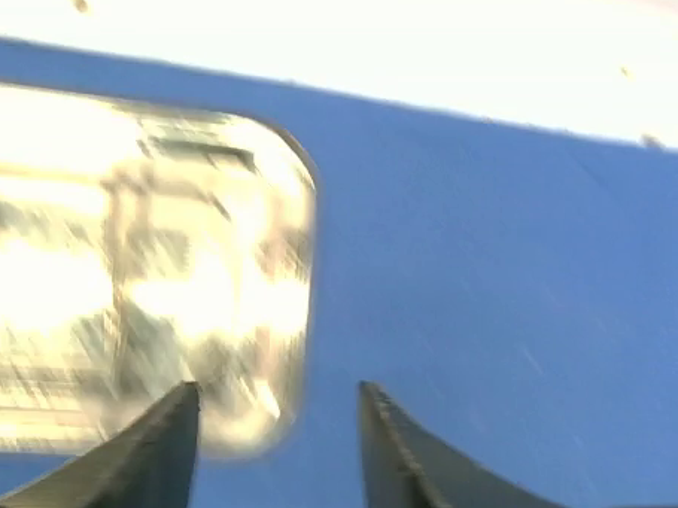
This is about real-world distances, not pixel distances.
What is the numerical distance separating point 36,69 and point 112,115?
4.0 centimetres

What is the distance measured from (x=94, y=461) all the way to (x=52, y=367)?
19.8cm

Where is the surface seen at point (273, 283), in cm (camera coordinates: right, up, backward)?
(-3.3, -1.5, -28.9)

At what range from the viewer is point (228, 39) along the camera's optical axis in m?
0.303

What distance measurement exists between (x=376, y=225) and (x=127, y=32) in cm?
15.8

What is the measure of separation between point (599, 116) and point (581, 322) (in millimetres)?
121

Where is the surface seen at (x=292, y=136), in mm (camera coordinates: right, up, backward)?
(-24, 59, -299)

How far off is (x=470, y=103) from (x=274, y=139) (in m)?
0.114

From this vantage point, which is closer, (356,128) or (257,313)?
(257,313)

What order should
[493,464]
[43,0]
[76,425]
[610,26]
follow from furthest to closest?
[610,26] → [493,464] → [43,0] → [76,425]

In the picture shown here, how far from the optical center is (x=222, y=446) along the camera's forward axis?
0.905ft

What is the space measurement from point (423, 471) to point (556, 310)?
0.263m

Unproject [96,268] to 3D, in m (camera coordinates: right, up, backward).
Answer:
(-0.116, -0.007, -0.271)

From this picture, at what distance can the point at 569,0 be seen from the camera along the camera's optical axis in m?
0.353

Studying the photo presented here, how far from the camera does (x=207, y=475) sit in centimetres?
27.4

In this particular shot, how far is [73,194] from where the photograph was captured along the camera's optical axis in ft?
0.893

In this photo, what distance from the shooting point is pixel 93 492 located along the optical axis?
7.7 centimetres

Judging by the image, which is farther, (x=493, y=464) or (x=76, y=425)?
(x=493, y=464)

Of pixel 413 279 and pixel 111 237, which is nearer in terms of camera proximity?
pixel 111 237

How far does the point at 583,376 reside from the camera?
0.327 metres

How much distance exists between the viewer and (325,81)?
0.313m

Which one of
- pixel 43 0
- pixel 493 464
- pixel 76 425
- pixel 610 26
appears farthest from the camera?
pixel 610 26

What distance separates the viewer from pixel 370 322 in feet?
0.988
